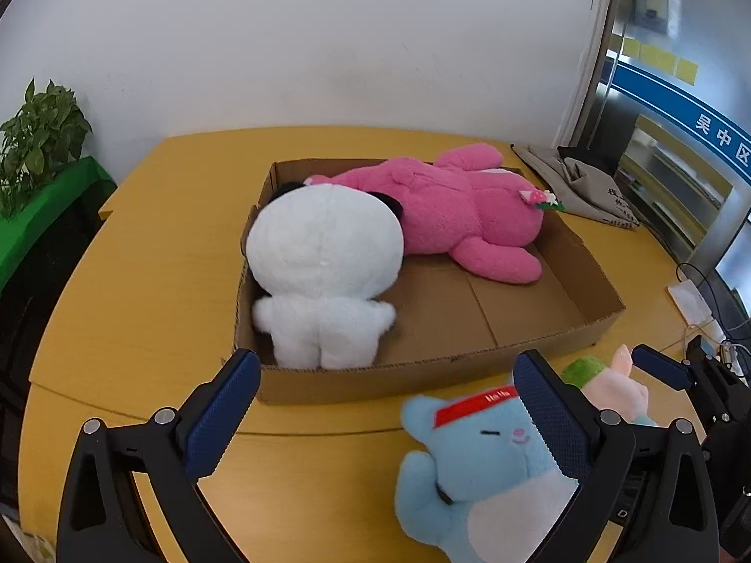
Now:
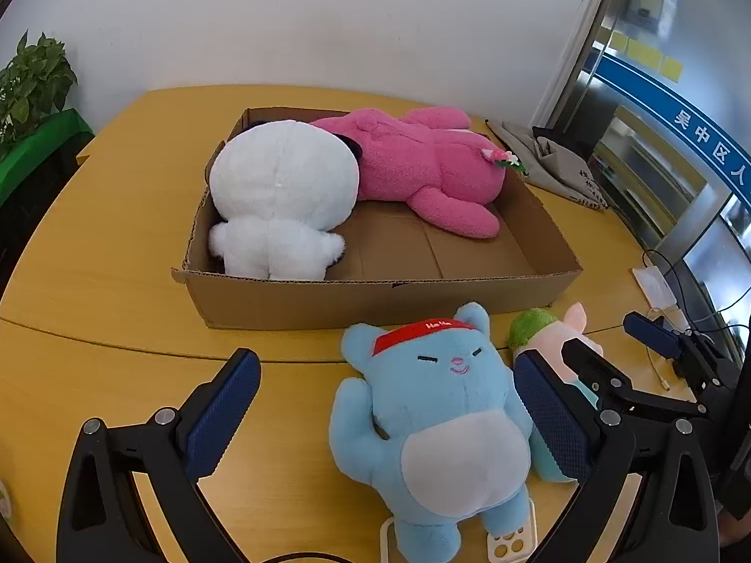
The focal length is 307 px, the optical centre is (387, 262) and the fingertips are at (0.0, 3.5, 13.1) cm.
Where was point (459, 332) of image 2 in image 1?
[518, 403]
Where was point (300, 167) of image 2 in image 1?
[345, 243]
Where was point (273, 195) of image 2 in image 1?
[320, 274]
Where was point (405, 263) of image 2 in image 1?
[457, 323]
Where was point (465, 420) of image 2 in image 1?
[527, 486]
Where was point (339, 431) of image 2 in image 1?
[405, 501]
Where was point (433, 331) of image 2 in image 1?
[493, 404]
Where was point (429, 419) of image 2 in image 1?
[493, 488]
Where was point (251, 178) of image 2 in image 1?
[295, 258]
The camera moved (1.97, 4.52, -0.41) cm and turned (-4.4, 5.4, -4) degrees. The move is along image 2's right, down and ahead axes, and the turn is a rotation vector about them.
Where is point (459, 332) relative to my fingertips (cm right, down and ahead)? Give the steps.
Match in image 1: (518, 403)
Lens distortion: too large to triangulate
Estimated depth ≈ 22.8 cm
Right of the camera ≈ 5.5 cm
Down from the camera ≈ 5.4 cm
Offset = (right, down, depth) - fingertips = (5.5, 5.4, 22.8) - (0.0, 3.5, 13.1) = (5.5, 1.9, 9.7) cm
Between the fingers? no
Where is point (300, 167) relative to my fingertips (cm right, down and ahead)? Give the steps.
Match in image 1: (345, 243)
Lens distortion: too large to triangulate
Estimated depth ≈ 26.0 cm
Right of the camera ≈ -7.9 cm
Down from the camera ≈ -8.6 cm
Offset = (right, down, depth) - fingertips = (-7.9, -8.6, 26.0) - (0.0, 3.5, 13.1) = (-7.9, -12.1, 12.9) cm
Between the fingers? no
